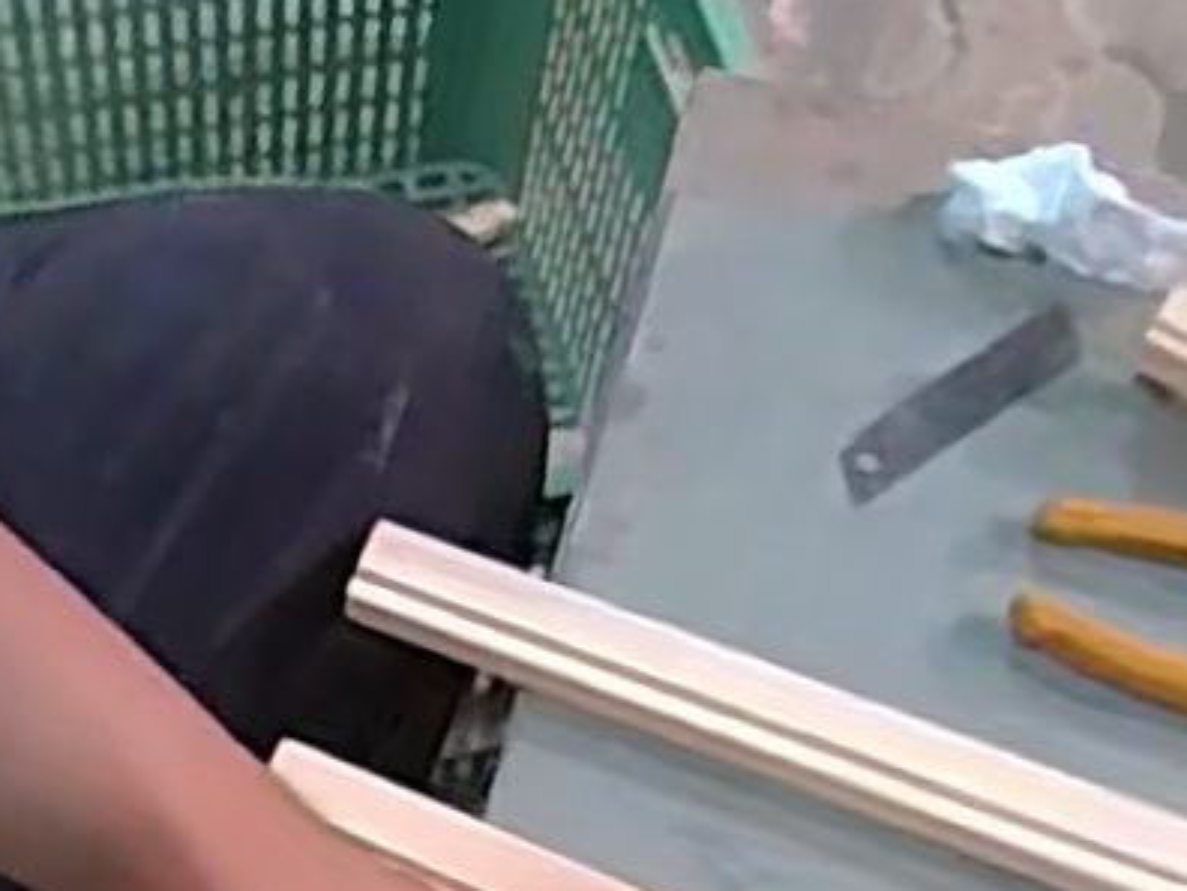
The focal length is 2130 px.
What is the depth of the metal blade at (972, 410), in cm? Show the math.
Opposite edges: (841, 478), (1076, 324)
Actual size ~ 7.4 cm
Size in pixels = sqrt((1076 - 841)**2 + (478 - 324)**2) = 281 px
Distance from the camera = focal length * actual size / size in pixels = 2130 * 7.4 / 281 = 56.1 cm
